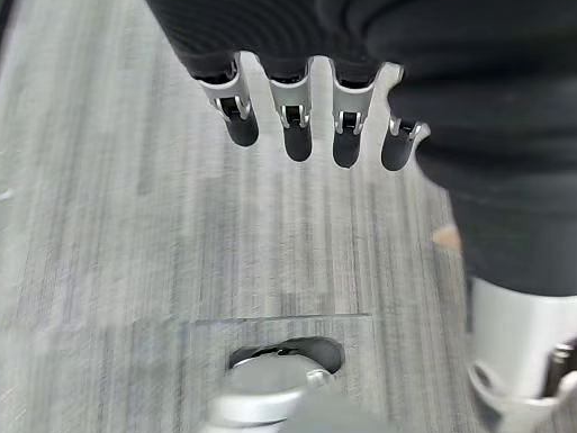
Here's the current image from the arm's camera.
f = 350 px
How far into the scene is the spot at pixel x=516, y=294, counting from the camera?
Approximately 0.063 metres.
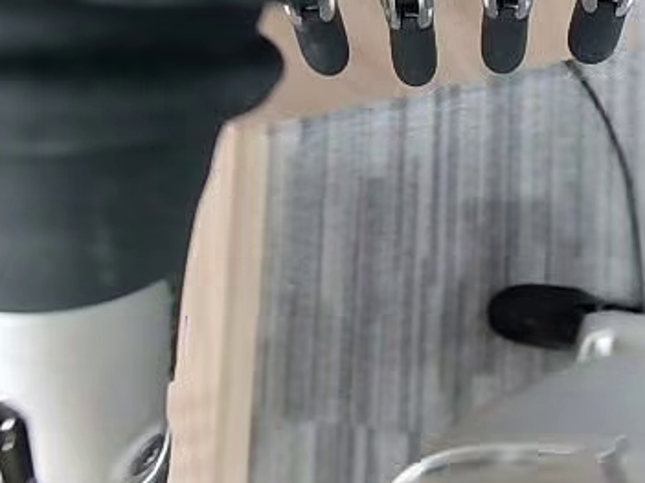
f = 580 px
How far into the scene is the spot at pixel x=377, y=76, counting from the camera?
Approximately 0.551 metres.
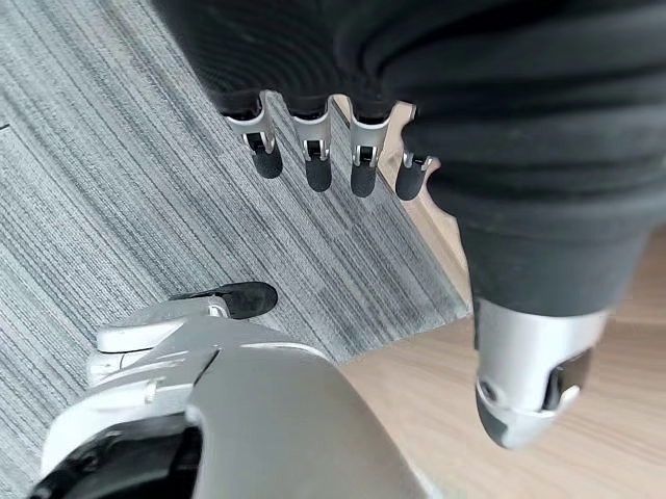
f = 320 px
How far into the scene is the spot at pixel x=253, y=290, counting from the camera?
Approximately 0.584 metres.
